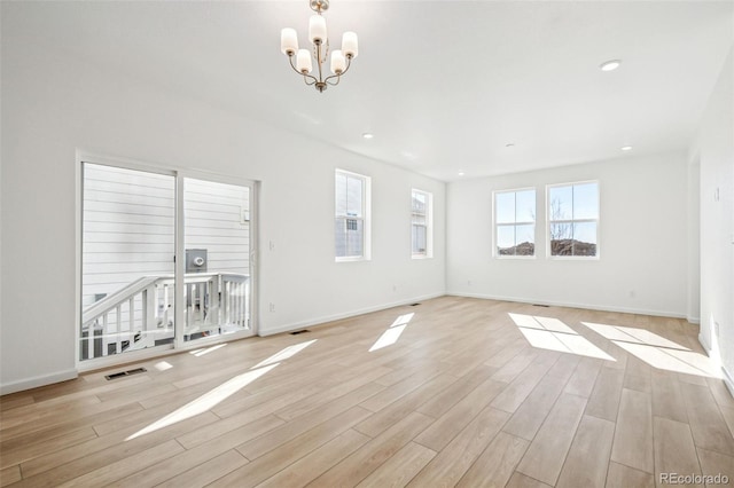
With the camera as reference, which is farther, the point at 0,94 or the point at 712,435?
the point at 0,94

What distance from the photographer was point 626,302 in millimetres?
5934

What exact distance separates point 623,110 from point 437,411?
397cm

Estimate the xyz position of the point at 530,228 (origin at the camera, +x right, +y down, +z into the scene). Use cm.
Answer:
(337, -32, 703)

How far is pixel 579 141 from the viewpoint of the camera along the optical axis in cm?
504

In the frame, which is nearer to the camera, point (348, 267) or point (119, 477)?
point (119, 477)

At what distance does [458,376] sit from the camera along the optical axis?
2.99 metres

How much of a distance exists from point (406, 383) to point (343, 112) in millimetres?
3013

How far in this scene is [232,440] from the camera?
2002mm

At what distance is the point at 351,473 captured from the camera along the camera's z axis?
1.69 meters

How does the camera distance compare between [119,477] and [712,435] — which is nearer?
[119,477]

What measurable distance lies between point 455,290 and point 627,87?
537cm

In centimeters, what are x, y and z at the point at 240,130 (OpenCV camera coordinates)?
(-153, -138, 412)

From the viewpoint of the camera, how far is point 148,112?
11.1ft

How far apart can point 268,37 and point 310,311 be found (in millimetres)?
3468

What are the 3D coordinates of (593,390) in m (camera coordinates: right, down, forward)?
(1.80, 1.16, 2.71)

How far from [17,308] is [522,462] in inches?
147

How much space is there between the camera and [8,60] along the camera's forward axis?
8.66ft

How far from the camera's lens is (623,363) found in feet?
10.9

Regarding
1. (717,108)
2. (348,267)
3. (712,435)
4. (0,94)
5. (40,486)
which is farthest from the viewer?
(348,267)

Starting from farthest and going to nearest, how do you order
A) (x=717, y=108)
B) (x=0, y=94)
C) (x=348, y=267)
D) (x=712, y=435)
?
(x=348, y=267), (x=717, y=108), (x=0, y=94), (x=712, y=435)

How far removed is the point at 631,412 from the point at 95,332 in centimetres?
449

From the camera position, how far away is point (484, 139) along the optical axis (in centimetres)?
495
